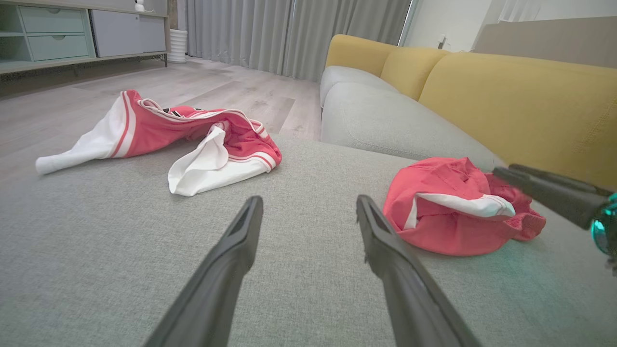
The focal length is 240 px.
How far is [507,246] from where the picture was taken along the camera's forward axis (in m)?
0.281

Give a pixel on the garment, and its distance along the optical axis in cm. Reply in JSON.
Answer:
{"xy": [434, 236], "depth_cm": 24.6}

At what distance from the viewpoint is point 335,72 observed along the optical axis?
6.830ft

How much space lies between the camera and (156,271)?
18.6cm

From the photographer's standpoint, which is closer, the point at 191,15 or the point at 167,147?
the point at 167,147

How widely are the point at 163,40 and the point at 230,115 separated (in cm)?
284.4

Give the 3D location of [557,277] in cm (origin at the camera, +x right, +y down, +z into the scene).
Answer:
(28.7, 10.8, 25.4)

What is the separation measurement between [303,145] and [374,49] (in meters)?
2.616

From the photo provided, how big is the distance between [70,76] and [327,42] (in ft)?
9.550

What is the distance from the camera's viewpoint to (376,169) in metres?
0.396

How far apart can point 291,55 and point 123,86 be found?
2.369 metres

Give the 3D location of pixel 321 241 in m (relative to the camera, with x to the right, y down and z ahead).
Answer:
(0.013, 0.058, 0.238)

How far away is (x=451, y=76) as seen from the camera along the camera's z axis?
1246mm

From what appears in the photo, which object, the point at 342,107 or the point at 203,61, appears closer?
the point at 342,107

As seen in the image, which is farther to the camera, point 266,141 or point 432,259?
point 266,141

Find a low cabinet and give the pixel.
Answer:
[48, 29]

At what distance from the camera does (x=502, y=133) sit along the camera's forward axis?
32.63 inches

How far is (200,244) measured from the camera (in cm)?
21.3

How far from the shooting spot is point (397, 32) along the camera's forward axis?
3.221 metres
